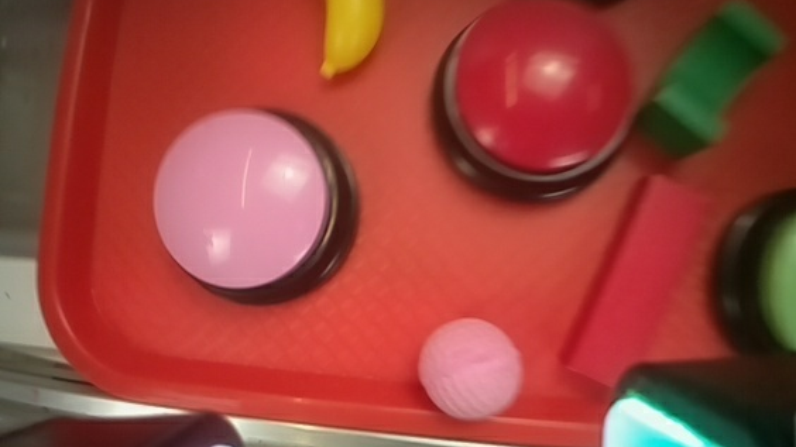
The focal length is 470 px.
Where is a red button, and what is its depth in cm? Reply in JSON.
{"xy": [541, 69], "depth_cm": 17.8}
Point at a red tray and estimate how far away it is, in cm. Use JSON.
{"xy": [199, 20], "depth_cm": 21.1}
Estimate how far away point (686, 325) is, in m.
0.204
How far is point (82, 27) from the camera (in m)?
0.196
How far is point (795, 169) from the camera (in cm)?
20.5
